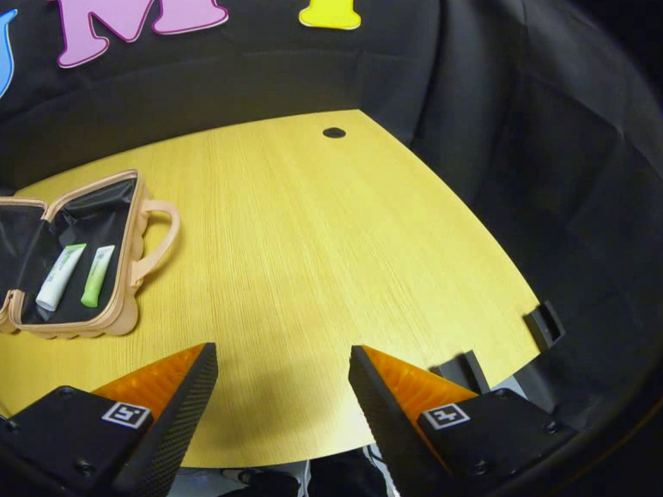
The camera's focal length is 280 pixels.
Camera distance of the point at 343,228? roughly 42 cm
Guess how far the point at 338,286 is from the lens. roughly 36 cm
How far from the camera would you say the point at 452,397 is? roughly 9 cm
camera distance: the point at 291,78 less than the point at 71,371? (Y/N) N
